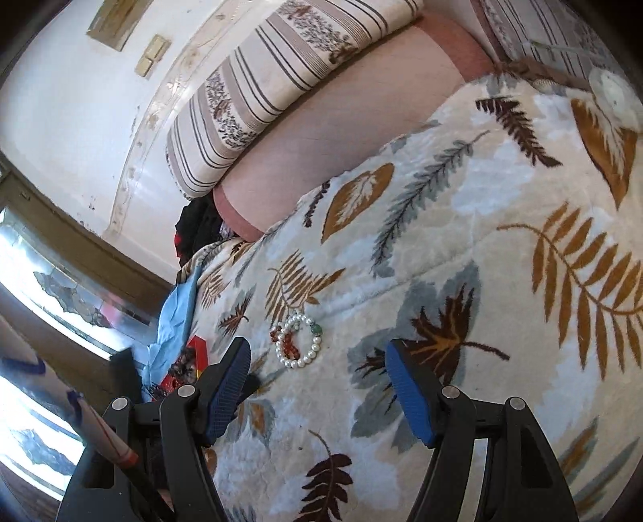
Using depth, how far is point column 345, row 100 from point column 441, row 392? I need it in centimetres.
Taking depth into account, point column 345, row 100 and point column 441, row 392 are 50.1 centimetres apart.
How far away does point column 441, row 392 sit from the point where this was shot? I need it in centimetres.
Along the camera's viewing axis, point column 441, row 392 is 7.2 centimetres out.
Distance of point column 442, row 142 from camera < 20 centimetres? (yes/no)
No.
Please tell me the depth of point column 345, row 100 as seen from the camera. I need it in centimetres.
Relative to the camera, point column 345, row 100 sits at a depth of 39.0 centimetres.
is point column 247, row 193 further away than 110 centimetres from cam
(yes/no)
No.
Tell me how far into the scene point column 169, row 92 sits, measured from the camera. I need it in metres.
Point column 169, row 92 appears at a camera distance of 0.560 metres.
